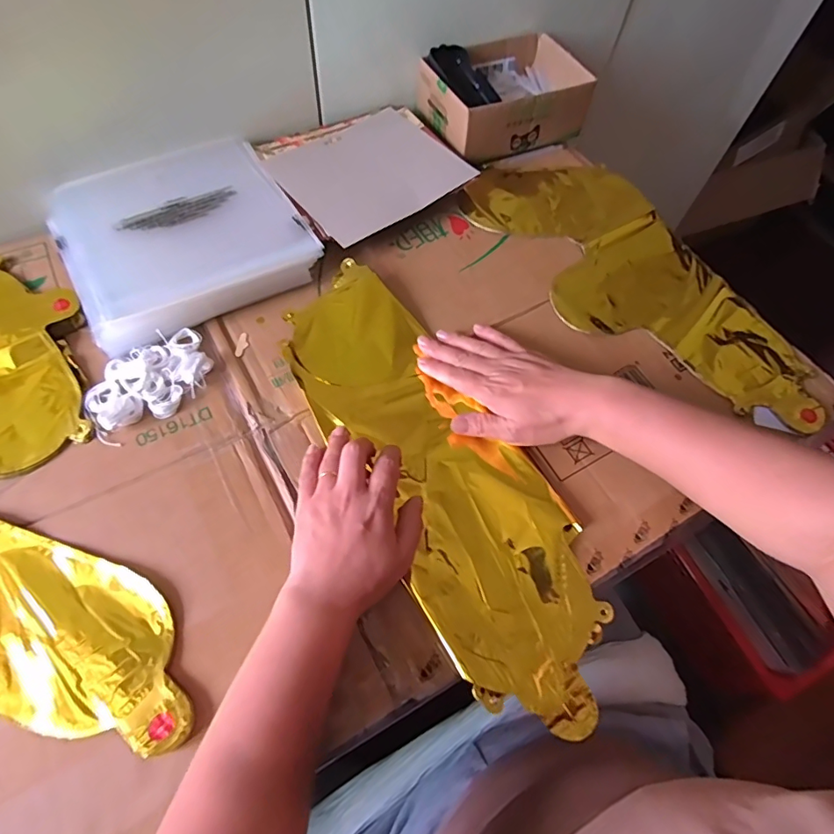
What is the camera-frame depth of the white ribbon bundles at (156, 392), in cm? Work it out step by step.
Opposite edges: (88, 417), (205, 353)
Actual size across the line of sight ≈ 11.7 cm
Size in the image = √((205 − 88)² + (417 − 353)²) = 133 px
Focal length ≈ 500 px
Distance from the camera = focal length × actual size / size in the image = 500 × 11.7 / 133 = 44.0 cm
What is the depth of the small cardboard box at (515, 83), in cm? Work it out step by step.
Opposite edges: (425, 118), (593, 74)
Actual size across the line of sight ≈ 22.2 cm
Size in the image = √((593 − 425)² + (118 − 74)²) = 174 px
Distance from the camera = focal length × actual size / size in the image = 500 × 22.2 / 174 = 63.8 cm
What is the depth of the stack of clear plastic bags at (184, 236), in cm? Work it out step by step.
Opposite edges: (70, 281), (286, 195)
Actual size across the line of sight ≈ 23.6 cm
Size in the image = √((286 − 70)² + (281 − 195)²) = 232 px
Distance from the camera = focal length × actual size / size in the image = 500 × 23.6 / 232 = 50.9 cm
